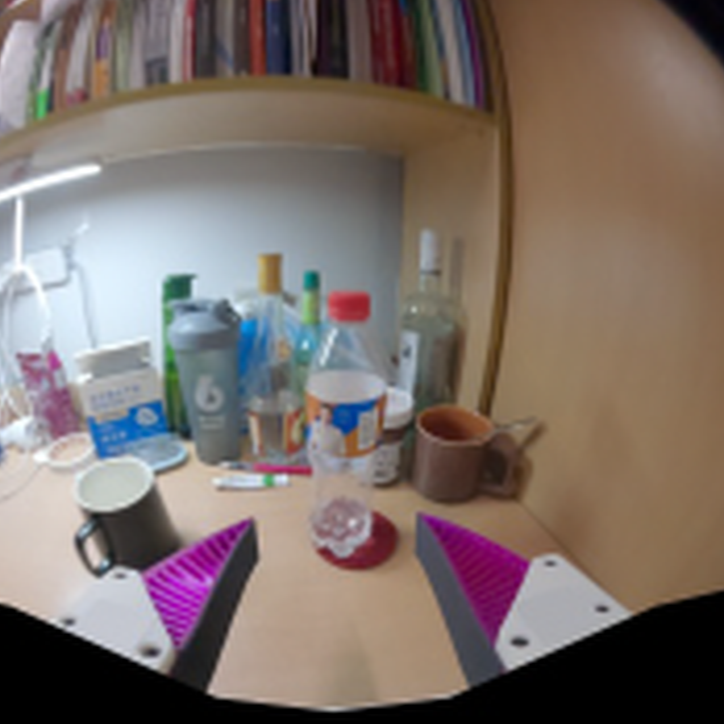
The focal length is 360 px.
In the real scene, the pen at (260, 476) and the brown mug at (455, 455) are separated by 25.2 cm, point to point.
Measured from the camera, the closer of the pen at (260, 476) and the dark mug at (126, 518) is the dark mug.
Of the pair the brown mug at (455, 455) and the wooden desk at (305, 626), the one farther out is the brown mug.
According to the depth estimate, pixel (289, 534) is 36.5 cm from the camera.
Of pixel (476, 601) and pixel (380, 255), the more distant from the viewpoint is pixel (380, 255).
